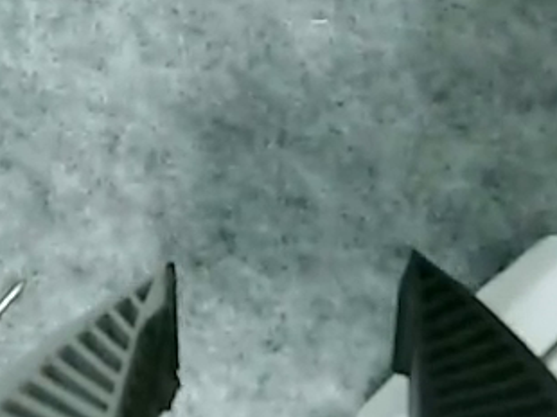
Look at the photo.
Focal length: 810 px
1. Depth reading at the spot at x=130, y=220?
14.0 cm
2. The spot at x=338, y=78 — depth?
13.7 cm
3. What distance separates the spot at x=532, y=146 from the camera?
13.8 cm
